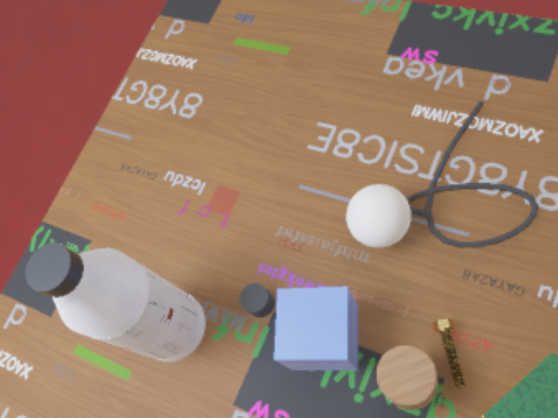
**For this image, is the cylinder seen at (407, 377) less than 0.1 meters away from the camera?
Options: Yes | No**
No

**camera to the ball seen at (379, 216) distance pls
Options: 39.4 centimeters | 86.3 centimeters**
39.4 centimeters

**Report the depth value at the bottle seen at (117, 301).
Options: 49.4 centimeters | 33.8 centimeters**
33.8 centimeters

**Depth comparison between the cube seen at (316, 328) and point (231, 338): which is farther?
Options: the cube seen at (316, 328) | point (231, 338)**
point (231, 338)

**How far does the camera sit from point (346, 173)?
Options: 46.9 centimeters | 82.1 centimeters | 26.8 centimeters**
46.9 centimeters

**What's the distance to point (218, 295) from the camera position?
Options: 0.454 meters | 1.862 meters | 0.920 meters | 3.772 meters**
0.454 meters

